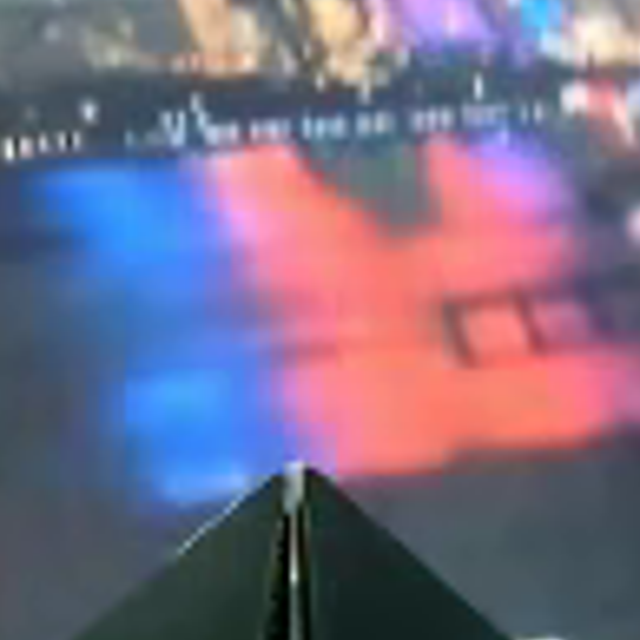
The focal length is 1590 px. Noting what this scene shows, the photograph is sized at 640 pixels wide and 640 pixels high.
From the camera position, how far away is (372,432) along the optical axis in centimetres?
46.2

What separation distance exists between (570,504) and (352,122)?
0.482ft

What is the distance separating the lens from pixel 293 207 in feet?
1.636

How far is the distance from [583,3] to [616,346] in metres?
0.152

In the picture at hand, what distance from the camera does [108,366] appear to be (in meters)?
0.448

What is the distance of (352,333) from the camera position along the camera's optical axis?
480mm

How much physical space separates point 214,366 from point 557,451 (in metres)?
0.107

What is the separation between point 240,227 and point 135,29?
83 millimetres

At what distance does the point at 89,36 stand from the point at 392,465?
17.4 cm

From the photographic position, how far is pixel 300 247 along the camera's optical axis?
49.1 cm

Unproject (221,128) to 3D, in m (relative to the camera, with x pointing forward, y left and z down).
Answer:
(0.508, 0.032, -0.062)

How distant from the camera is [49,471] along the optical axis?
0.424 meters

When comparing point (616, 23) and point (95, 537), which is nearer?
point (95, 537)

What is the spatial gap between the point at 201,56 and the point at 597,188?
142 mm

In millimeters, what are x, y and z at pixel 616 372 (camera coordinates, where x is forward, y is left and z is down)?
(502, -94, 17)

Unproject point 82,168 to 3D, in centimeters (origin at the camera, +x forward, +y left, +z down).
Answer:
(48.2, 7.3, -4.6)

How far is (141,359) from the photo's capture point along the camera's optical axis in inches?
17.80

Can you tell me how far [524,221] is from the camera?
526mm

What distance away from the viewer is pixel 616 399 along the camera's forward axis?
496mm

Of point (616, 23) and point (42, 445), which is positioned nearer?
point (42, 445)
